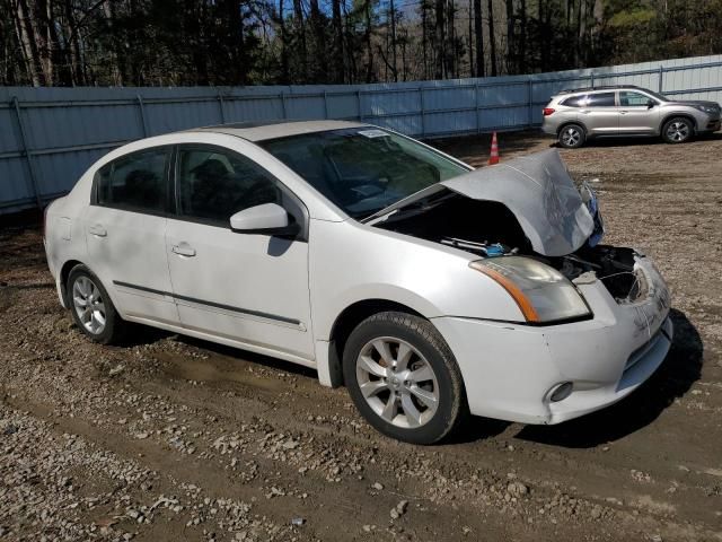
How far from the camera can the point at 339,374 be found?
3598 millimetres

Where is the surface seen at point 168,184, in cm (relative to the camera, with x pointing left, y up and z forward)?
(132, 59, 427)

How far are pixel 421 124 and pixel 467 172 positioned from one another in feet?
65.1

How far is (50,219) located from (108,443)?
2.37 meters

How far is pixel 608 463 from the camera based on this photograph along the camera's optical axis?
3076mm

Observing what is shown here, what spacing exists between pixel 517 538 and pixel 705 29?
38.8m

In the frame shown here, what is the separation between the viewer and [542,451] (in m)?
3.24

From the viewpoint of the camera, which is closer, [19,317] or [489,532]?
[489,532]

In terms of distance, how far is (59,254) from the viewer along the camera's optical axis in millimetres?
5145

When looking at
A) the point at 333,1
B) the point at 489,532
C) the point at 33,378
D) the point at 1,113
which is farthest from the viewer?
the point at 333,1

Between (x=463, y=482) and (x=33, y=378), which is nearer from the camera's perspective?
(x=463, y=482)

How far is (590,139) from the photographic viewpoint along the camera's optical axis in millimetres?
17609

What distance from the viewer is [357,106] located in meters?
21.8

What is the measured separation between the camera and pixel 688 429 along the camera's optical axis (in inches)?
131

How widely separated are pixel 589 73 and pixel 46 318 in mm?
24072

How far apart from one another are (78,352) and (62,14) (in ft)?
56.0

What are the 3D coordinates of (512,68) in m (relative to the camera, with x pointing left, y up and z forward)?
(-10.69, 14.26, 43.75)

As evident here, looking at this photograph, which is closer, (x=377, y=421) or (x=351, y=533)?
(x=351, y=533)

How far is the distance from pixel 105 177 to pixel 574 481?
3.94 metres

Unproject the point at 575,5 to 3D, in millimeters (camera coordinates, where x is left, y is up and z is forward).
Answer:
(-15912, 19671, 46000)

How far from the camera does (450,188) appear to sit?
337cm

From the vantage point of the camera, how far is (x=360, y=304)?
3389 millimetres

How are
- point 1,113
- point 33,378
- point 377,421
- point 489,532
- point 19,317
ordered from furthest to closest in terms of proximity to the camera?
point 1,113, point 19,317, point 33,378, point 377,421, point 489,532
